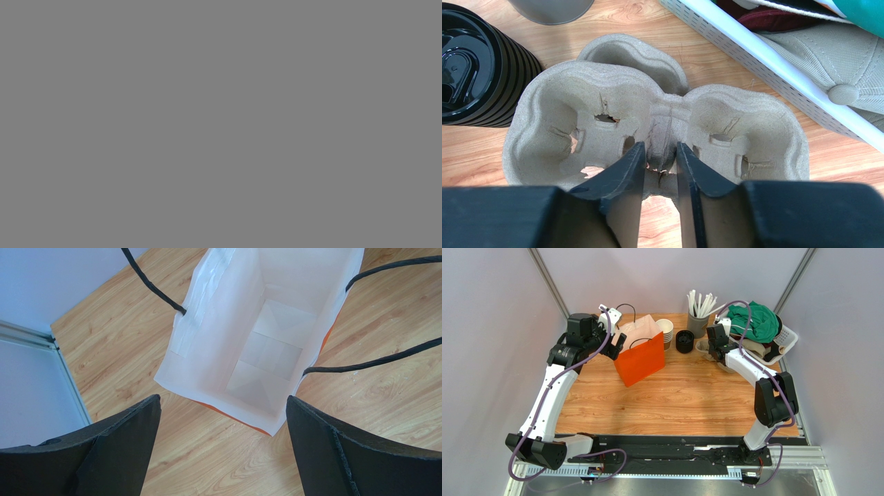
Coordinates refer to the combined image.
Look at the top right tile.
Lateral shift needed to align the end effector with the pulp cup carrier @ x=732, y=118? For the fingers to line up with the pulp cup carrier @ x=732, y=118, the hand should shift 2.2 inches right.
Suppose you drive the end effector forward by 2.7 inches. Would you still come up short of the pulp cup carrier @ x=732, y=118? No.
